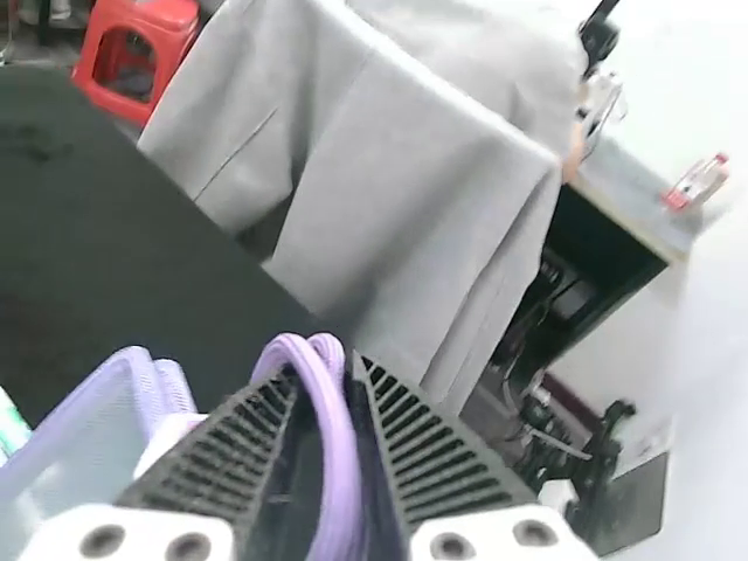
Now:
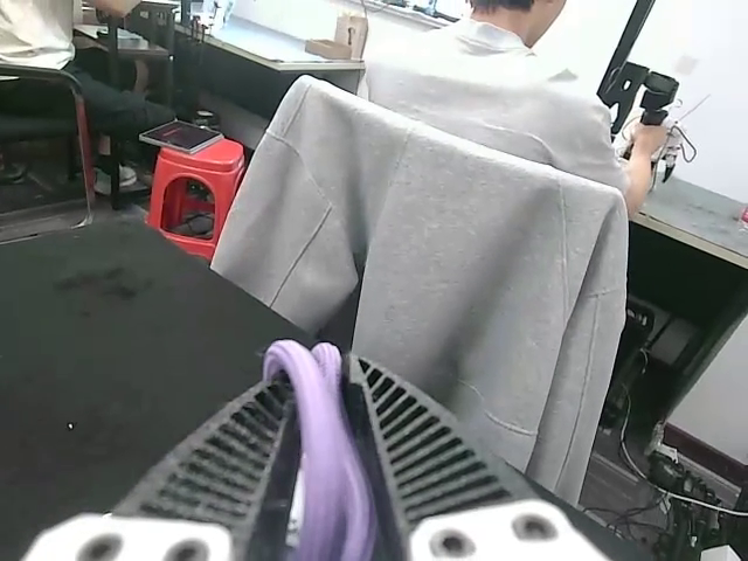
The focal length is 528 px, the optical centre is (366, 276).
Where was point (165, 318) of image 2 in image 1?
[79, 189]
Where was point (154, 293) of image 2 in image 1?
[71, 160]
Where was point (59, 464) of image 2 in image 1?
out of view
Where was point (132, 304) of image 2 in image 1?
[45, 166]
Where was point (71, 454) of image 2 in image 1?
out of view
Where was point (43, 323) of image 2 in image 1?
out of view
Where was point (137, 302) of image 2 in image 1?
[50, 165]
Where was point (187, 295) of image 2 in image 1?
[107, 168]
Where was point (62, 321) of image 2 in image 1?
out of view
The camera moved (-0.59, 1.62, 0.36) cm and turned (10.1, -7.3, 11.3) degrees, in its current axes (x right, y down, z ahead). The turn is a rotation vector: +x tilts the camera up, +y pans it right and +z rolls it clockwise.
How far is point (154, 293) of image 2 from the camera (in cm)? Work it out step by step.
Same point in image 1: (71, 160)
Lens distortion: small
Corrected for the turn = (71, 160) rotated by (-10.1, 7.3, -11.3) degrees = (150, 307)
Parallax in y = 307 - 293 = 14 px
Pixels from centre = 307 - 276 = 31 px
Depth = (focal length × move down - pixels from centre × move ahead) / parallax = (528 × 1.62 - 31 × 0.36) / 14 = (855.36 - 11.16) / 14 = 844.2 / 14 = 60.3 cm
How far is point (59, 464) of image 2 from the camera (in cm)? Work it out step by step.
Same point in image 1: out of view, so can't triangulate
Estimated depth ≈ 41.1 cm
